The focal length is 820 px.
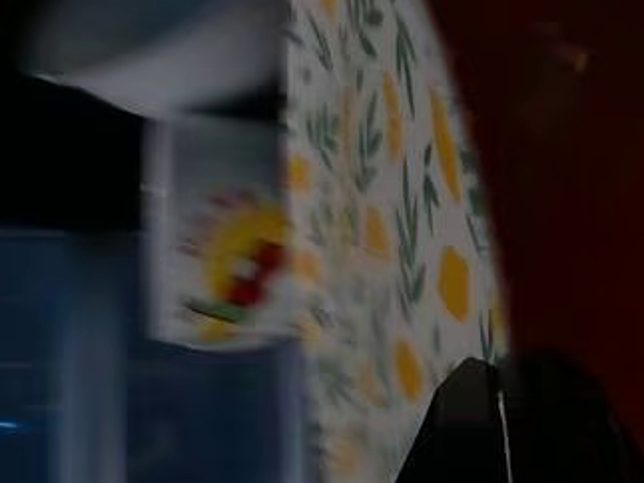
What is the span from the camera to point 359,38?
163 millimetres

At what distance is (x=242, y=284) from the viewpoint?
28.5cm

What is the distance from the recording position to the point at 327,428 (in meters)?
0.236

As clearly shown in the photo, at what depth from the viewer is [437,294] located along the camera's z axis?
0.140 metres

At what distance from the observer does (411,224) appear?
154 mm

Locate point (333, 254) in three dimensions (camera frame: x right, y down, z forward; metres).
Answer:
(0.003, 0.003, 0.217)

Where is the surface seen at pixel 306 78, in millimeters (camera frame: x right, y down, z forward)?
(-3, -41, 204)

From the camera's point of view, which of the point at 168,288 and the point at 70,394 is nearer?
the point at 168,288

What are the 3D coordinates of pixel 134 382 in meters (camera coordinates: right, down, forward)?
(-0.080, 0.061, 0.363)

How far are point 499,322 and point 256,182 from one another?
189mm

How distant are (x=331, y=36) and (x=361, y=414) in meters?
0.095

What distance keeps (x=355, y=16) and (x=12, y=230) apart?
31.6 cm

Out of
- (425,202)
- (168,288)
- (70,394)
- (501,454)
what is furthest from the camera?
(70,394)

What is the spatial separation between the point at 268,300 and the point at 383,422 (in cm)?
10.5

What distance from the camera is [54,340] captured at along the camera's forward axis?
39.4cm

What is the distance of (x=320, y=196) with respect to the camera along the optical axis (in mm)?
218

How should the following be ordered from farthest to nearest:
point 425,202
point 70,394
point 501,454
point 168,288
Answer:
point 70,394 > point 168,288 > point 425,202 > point 501,454

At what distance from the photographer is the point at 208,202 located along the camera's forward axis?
27.9 cm

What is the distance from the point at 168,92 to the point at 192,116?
0.014 meters

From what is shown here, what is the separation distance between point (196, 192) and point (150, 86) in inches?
1.92

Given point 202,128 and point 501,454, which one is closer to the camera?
point 501,454

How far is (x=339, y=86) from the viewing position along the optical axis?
185mm
